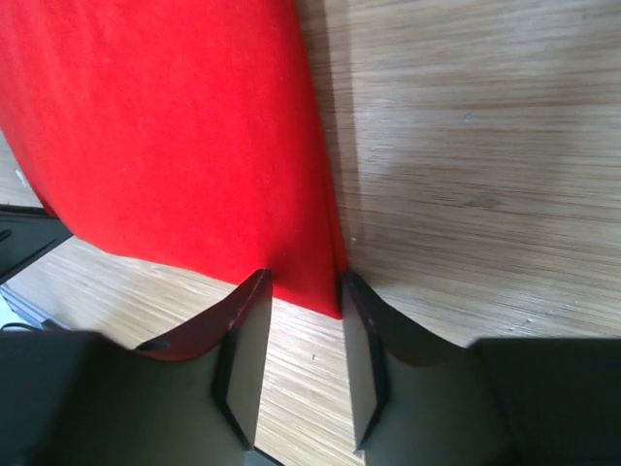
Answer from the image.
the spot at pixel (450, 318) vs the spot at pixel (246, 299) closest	the spot at pixel (246, 299)
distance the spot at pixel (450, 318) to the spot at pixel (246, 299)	2.8 inches
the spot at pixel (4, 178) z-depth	13.7 inches
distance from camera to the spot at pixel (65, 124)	7.6 inches
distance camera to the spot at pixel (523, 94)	3.5 inches
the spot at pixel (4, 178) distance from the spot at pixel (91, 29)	11.1 inches
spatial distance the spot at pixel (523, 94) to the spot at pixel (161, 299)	10.0 inches
